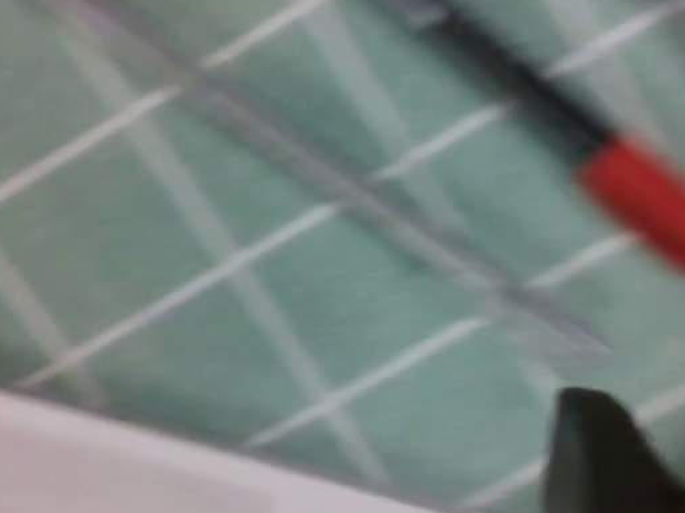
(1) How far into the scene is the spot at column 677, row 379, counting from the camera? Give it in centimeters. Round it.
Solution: 19 cm
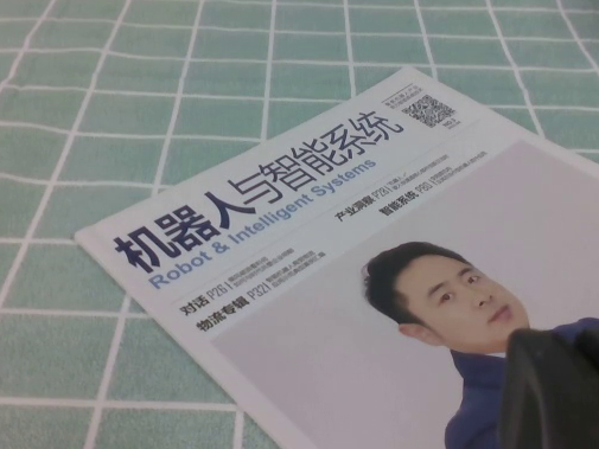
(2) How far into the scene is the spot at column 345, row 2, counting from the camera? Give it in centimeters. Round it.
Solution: 49 cm
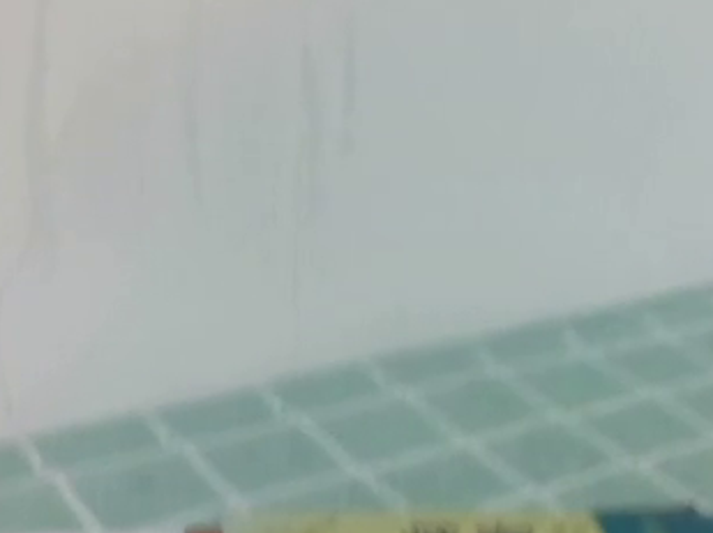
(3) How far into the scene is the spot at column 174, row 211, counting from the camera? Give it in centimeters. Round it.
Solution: 49 cm
